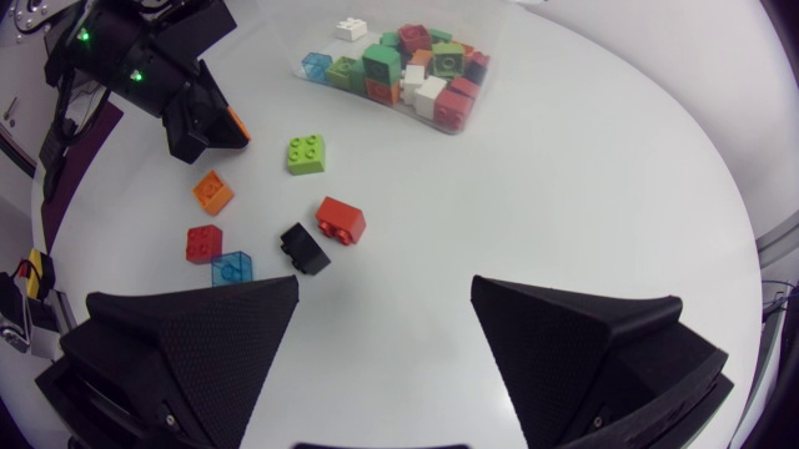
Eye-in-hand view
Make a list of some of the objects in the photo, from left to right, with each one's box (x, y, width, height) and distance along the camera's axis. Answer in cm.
red toy brick: [186, 224, 36, 40], 21.6 cm
orange toy brick: [192, 170, 41, 46], 23.5 cm
transparent blue toy brick: [211, 252, 41, 35], 20.6 cm
clear plastic container: [258, 0, 251, 133], 20.1 cm
green toy brick: [287, 135, 38, 40], 24.7 cm
transparent blue toy brick: [302, 52, 30, 32], 28.2 cm
red toy brick: [315, 197, 51, 49], 20.6 cm
green toy brick: [325, 56, 32, 34], 28.2 cm
white toy brick: [336, 17, 31, 24], 20.7 cm
green toy brick: [350, 60, 16, 36], 28.1 cm
green toy brick: [362, 44, 39, 41], 23.2 cm
orange toy brick: [366, 77, 34, 28], 27.3 cm
green toy brick: [380, 32, 20, 17], 20.0 cm
red toy brick: [398, 25, 34, 30], 18.6 cm
white toy brick: [401, 65, 25, 40], 22.7 cm
white toy brick: [414, 76, 33, 45], 24.1 cm
green toy brick: [427, 29, 25, 15], 17.3 cm
green toy brick: [432, 44, 32, 33], 18.9 cm
red toy brick: [434, 90, 39, 40], 23.9 cm
red toy brick: [448, 76, 31, 23], 20.8 cm

